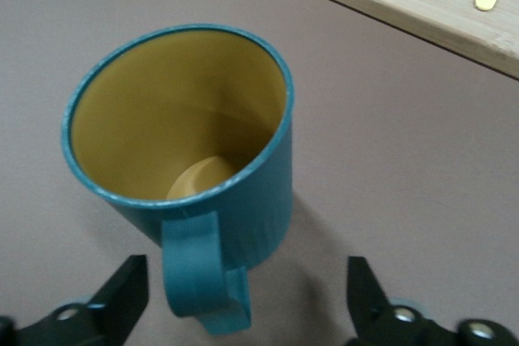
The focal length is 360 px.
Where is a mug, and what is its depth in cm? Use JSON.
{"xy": [177, 125], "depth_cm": 18.7}
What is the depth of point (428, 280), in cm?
17.6
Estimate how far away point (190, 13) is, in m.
0.320
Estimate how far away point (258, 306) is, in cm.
17.6
